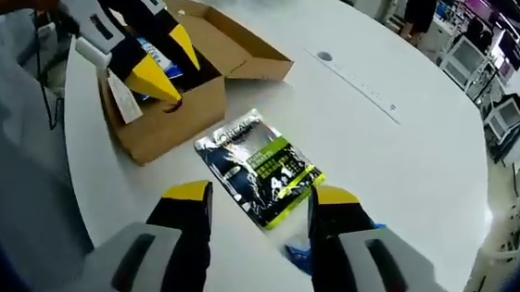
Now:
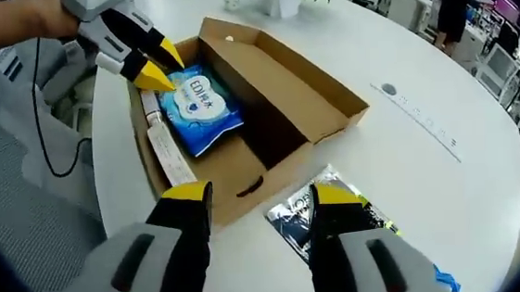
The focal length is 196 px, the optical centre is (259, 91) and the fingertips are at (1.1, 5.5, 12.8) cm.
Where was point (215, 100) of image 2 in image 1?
[163, 58]
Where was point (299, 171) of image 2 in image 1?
[226, 113]
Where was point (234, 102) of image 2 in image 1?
[178, 59]
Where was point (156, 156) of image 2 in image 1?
[113, 96]
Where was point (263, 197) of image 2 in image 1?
[194, 133]
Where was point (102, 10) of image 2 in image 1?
out of view
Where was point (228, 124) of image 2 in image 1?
[170, 74]
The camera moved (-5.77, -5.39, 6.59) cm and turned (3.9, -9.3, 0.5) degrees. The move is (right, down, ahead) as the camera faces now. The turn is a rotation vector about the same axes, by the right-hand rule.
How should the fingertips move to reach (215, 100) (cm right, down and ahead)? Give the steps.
Same point in image 1: (163, 58)
Lens distortion: too large to triangulate
Depth by eye ~ 30.7 cm
Right of the camera = (x - centre x) * depth / focal length = (215 - 259) * 30.7 / 196 = -6.9 cm
Down from the camera = (y - centre y) * depth / focal length = (100 - 91) * 30.7 / 196 = 1.4 cm
Offset = (right, down, depth) - fingertips = (-6.9, 1.4, 30.7) - (1.1, 5.5, 12.8) = (-8.0, -4.1, 17.9) cm
Would the fingertips close on that exact spot? no
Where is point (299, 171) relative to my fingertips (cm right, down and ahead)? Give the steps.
Same point in image 1: (226, 113)
Lens distortion: too large to triangulate
Depth by eye ~ 25.2 cm
Right of the camera ~ 5.6 cm
Down from the camera ~ 11.1 cm
Offset = (right, down, depth) - fingertips = (5.6, 11.1, 25.2) - (1.1, 5.5, 12.8) = (4.5, 5.6, 12.4) cm
Would the fingertips close on that exact spot? no
